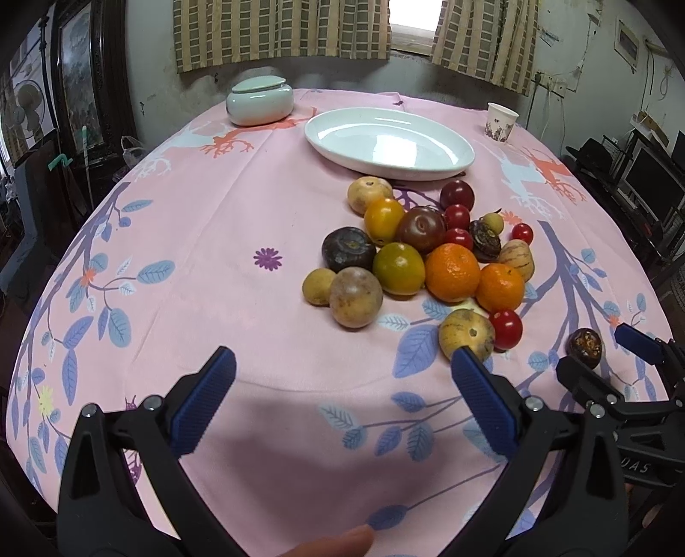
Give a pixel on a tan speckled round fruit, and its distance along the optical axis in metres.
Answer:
(466, 331), 0.157 metres

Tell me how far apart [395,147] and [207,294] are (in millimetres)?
333

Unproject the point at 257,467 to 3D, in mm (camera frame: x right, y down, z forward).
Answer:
(-51, 116, 118)

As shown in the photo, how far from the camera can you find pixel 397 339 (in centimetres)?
18.2

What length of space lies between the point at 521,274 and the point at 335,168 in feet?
0.826

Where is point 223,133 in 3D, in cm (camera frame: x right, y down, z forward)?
(-22.4, -26.1, 40.9)

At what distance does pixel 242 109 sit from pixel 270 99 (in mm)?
57

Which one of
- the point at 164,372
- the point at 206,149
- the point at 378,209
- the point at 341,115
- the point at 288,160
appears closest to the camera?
the point at 164,372

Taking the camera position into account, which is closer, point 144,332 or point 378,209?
point 144,332

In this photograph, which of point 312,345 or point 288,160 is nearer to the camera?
point 312,345

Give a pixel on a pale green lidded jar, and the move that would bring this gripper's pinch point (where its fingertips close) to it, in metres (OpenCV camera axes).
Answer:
[259,100], offset (-0.152, -0.349, 0.261)

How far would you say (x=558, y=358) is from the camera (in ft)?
0.543

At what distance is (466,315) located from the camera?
163mm

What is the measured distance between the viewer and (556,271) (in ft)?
0.762

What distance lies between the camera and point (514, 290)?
0.581ft

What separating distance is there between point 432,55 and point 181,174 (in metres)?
0.977

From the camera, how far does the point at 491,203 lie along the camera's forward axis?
0.993ft

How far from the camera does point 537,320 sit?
192 mm

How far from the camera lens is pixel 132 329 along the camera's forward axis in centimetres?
16.0
